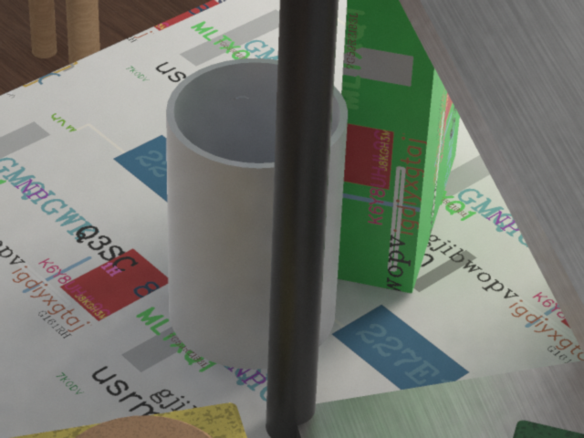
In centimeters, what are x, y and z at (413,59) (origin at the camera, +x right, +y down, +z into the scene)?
(4.8, -6.3, 75.5)

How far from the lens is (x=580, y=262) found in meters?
0.434

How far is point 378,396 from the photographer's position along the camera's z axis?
0.771m

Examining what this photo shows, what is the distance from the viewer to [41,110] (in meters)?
0.926

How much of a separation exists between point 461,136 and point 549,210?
1.562ft

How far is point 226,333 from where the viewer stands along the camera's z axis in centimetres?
78.5

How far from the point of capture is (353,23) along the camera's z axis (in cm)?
75.1

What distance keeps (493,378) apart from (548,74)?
30.9 cm

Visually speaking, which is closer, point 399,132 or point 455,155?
point 399,132

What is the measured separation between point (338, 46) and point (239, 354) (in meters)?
0.239

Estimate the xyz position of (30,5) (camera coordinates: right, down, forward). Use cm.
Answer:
(-28.9, -23.5, 210.2)

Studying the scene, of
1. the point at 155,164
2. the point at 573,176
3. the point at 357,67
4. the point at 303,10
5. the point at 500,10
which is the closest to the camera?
the point at 573,176

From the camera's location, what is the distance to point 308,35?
0.635 m

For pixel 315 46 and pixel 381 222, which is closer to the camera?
pixel 315 46

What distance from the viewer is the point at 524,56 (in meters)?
0.495

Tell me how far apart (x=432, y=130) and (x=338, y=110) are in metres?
0.049

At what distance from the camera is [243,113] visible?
0.795 meters

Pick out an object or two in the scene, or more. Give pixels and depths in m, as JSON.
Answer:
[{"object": "mug", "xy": [234, 210], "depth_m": 0.741}]
